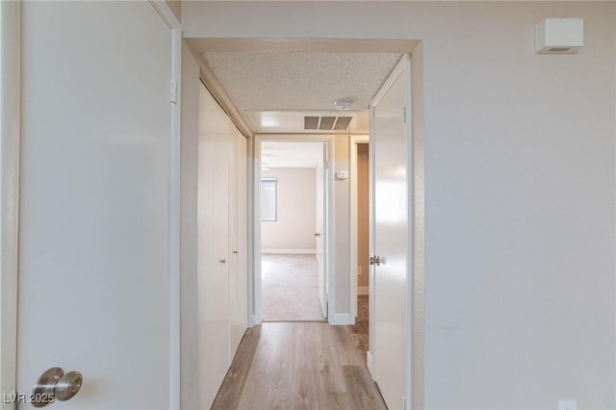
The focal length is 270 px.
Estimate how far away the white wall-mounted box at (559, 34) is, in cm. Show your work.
Edges: (534, 35), (583, 35)
Actual span ≈ 21.3 cm
Apparent span = 583 - 534 = 49 px
Distance from the camera = focal length × actual span / apparent span = 270 × 21.3 / 49 = 117.4 cm
